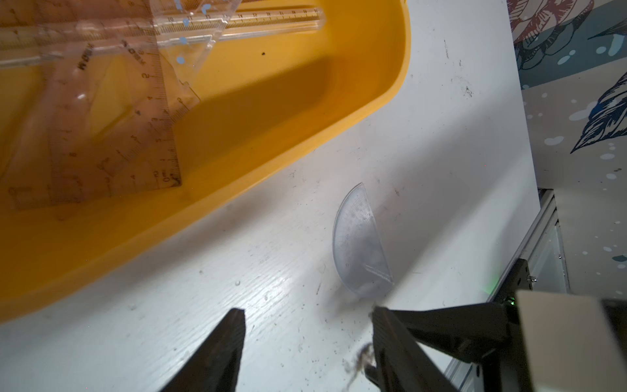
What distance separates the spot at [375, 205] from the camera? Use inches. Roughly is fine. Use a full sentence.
The distance from the camera to the spot at [375, 205] is 8 inches.

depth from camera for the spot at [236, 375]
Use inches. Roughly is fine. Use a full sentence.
In camera coordinates, the spot at [236, 375] has a depth of 3 inches.

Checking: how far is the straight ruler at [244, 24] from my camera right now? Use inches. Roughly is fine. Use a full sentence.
Measured from the camera, the straight ruler at [244, 24] is 6 inches away.

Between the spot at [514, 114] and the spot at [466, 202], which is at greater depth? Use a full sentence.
As for the spot at [514, 114] and the spot at [466, 202], the farther away is the spot at [514, 114].

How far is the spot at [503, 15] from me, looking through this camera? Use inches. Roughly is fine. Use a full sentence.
The spot at [503, 15] appears at a camera distance of 14 inches.

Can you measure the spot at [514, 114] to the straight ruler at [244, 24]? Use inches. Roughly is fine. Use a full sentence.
The Euclidean distance from the spot at [514, 114] to the straight ruler at [244, 24] measures 19 inches.

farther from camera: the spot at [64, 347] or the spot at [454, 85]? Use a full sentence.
Of the two, the spot at [64, 347] and the spot at [454, 85], the farther is the spot at [454, 85].

